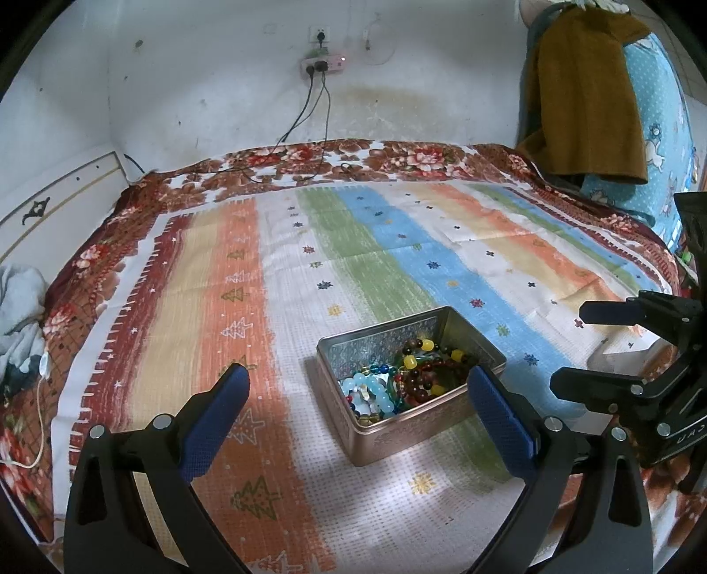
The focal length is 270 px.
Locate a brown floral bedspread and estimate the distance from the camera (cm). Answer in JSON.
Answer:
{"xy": [354, 155], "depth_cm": 101.3}

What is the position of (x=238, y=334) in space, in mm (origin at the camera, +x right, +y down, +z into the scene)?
(-146, 52, 306)

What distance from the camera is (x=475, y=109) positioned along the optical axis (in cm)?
112.0

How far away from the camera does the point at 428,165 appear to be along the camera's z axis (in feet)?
3.349

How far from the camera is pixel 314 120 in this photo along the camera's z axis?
100.5cm

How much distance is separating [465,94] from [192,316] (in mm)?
1517

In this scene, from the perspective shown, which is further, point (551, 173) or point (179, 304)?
point (551, 173)

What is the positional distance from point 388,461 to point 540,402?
177 millimetres

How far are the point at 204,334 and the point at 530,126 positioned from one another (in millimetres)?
1806

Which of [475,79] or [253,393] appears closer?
[253,393]

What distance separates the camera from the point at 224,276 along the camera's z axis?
40.8 centimetres

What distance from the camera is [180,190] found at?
75.3 cm

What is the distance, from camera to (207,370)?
0.845 ft

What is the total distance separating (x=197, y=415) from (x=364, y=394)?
0.189 metres

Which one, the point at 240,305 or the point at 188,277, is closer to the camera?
the point at 240,305

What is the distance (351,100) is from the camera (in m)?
0.985

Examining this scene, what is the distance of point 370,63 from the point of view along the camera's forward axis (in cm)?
89.0

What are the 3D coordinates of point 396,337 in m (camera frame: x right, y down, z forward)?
(0.038, 0.045, 0.264)
